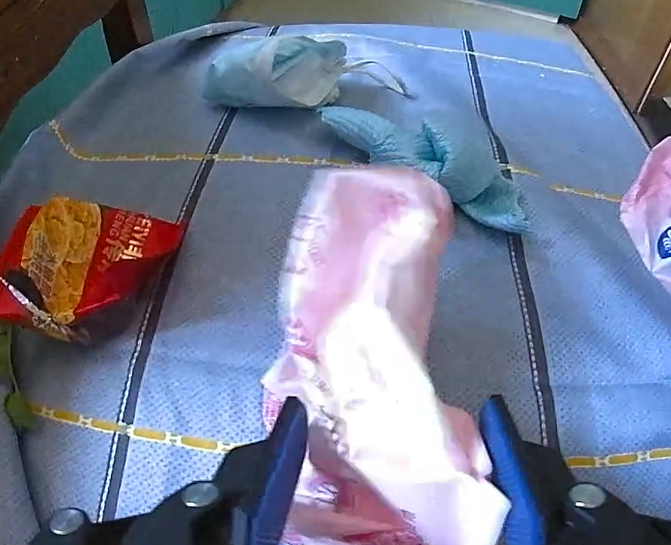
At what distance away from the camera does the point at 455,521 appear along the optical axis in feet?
0.294

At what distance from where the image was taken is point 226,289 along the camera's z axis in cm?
20.0

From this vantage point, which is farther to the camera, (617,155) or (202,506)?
(617,155)

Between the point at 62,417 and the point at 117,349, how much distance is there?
39 mm

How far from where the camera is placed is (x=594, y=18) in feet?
4.451

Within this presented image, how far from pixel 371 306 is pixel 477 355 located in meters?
0.085

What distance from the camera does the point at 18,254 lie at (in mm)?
158

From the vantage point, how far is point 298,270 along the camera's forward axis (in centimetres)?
12.4

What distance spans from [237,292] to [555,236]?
0.514 ft

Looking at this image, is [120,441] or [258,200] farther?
[258,200]

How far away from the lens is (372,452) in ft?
0.329

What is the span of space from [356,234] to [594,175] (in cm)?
20.3

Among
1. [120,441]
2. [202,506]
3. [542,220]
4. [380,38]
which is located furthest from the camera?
[380,38]

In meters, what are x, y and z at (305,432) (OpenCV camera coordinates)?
(-0.008, 0.038, 0.106)

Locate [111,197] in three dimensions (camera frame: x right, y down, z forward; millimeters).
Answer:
(-126, -42, 235)

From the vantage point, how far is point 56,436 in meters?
0.156

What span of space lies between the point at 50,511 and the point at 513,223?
23.9 centimetres

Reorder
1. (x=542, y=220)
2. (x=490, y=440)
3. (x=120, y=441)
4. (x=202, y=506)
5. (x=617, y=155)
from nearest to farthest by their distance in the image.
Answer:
(x=202, y=506)
(x=490, y=440)
(x=120, y=441)
(x=542, y=220)
(x=617, y=155)

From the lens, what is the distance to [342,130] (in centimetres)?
23.7

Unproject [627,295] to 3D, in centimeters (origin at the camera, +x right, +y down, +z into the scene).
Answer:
(14.1, 1.0, 19.3)

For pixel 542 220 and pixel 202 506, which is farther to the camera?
pixel 542 220

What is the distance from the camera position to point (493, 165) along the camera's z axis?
0.708ft

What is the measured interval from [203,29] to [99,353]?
0.275 m
